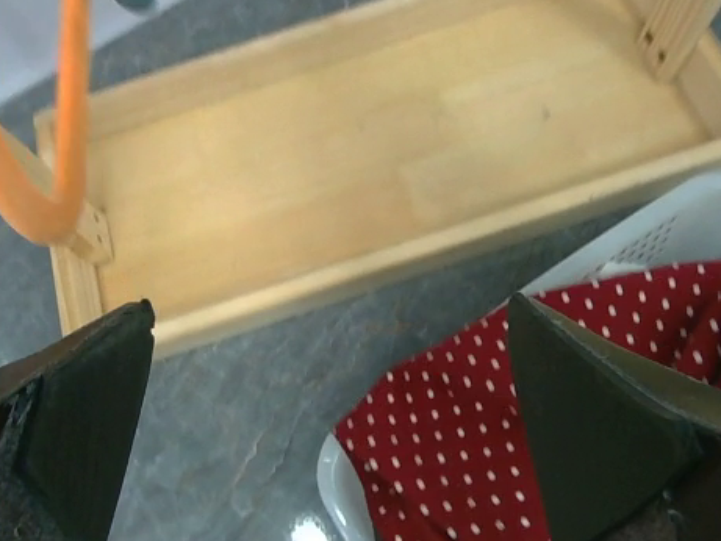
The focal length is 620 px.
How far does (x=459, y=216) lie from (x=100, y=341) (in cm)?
42.7

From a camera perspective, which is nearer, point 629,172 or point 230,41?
point 629,172

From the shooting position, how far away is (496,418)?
0.329m

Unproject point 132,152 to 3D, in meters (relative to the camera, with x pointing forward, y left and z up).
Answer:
(0.555, 0.212, 0.110)

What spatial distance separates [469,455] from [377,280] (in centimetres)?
19.2

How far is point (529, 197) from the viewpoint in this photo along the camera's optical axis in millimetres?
518

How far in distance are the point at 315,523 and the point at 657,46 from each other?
482 mm

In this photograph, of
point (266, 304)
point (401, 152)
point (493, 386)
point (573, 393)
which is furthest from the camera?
point (401, 152)

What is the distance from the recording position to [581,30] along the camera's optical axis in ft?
1.837

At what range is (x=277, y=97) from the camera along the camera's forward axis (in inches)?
22.08

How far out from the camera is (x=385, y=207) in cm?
52.5

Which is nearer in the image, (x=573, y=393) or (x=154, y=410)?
(x=573, y=393)

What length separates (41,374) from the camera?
0.095 m

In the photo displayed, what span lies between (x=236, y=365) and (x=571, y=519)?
0.413m

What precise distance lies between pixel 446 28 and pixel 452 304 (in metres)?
0.264

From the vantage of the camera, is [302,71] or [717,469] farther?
[302,71]

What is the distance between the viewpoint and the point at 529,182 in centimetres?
52.2

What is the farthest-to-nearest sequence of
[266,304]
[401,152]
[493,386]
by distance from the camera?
[401,152]
[266,304]
[493,386]

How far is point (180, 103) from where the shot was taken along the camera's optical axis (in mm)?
552

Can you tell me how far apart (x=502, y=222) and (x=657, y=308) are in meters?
0.145

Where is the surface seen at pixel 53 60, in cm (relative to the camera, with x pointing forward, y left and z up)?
(59.5, 31.1, 21.3)

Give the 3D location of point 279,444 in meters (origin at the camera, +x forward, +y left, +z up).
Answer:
(0.482, 0.064, -0.135)

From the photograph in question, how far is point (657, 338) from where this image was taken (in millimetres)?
343
